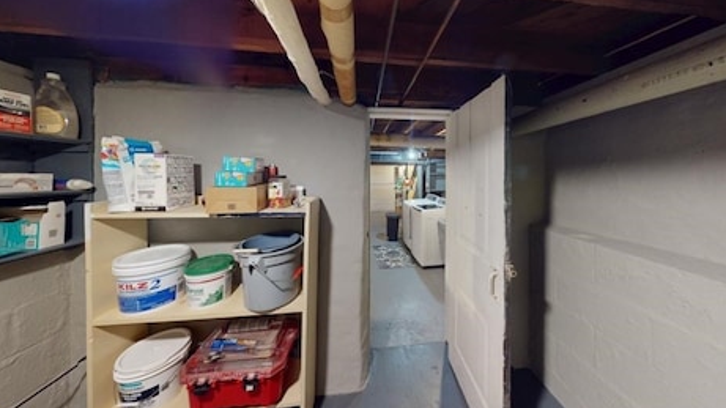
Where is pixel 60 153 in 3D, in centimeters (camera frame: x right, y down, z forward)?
(-148, -27, 157)

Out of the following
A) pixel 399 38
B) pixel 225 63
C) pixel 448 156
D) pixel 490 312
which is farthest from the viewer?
pixel 448 156

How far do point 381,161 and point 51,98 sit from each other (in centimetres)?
499

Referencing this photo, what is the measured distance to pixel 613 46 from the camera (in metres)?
1.20

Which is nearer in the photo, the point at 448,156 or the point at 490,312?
the point at 490,312

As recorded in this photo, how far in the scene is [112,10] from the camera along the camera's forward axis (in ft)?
3.69

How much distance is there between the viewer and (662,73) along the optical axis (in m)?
0.81

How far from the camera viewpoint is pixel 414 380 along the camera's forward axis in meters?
1.93

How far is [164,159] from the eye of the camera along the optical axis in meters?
1.31

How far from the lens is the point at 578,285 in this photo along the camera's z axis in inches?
57.9

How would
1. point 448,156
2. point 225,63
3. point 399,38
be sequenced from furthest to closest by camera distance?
point 448,156 > point 225,63 > point 399,38

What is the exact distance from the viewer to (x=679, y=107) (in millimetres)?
982

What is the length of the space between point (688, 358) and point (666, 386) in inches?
6.8

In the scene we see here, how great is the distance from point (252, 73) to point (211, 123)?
360 millimetres

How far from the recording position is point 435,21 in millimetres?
1125

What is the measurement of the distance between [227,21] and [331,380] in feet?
6.42

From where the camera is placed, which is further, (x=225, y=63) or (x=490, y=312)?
(x=225, y=63)

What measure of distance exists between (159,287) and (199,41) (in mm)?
1038

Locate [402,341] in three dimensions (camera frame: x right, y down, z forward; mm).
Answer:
(339, 1032, 2343)

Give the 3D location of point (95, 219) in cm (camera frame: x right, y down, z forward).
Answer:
(-112, 5, 137)

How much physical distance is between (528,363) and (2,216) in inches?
115

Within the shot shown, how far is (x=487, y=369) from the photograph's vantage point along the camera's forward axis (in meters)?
1.40

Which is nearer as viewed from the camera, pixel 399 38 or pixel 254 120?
pixel 399 38
